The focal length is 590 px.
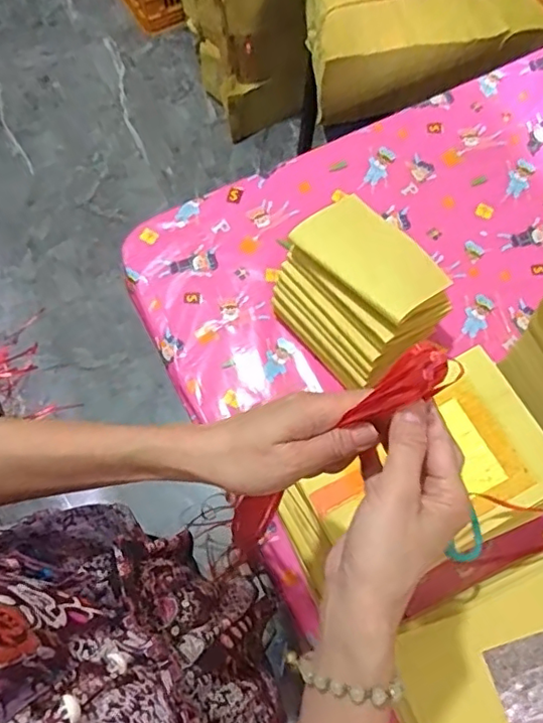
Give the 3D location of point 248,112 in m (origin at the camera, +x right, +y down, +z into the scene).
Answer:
(-0.061, -0.664, 1.661)

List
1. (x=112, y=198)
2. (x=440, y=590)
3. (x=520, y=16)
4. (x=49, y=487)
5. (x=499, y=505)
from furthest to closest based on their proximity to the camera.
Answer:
(x=112, y=198)
(x=520, y=16)
(x=440, y=590)
(x=499, y=505)
(x=49, y=487)

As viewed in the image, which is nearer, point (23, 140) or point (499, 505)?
point (499, 505)

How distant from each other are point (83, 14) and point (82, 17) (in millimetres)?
23

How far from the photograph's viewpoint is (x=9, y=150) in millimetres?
1747

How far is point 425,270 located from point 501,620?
14.32 inches

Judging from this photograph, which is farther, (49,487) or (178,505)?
(178,505)

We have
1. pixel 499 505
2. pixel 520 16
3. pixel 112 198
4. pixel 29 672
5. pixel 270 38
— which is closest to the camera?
pixel 29 672

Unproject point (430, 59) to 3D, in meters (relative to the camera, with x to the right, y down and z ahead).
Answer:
(0.284, -0.531, 1.098)

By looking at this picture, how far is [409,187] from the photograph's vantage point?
804mm

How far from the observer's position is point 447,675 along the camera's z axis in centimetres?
53.2

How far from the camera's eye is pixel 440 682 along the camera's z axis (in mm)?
529

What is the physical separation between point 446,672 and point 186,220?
0.610 metres

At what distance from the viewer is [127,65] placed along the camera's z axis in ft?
5.921

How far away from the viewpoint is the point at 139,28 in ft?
5.974

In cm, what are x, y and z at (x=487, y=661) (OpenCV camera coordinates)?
(21.1, 29.4, 54.5)

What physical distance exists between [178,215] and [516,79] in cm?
50.6

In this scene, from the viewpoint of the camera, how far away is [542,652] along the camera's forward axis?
21.50 inches

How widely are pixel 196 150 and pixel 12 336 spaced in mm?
719

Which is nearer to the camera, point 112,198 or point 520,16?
point 520,16

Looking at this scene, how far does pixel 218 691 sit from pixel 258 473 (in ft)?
0.682

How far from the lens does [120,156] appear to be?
1.728 metres

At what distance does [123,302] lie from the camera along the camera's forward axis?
5.194 ft
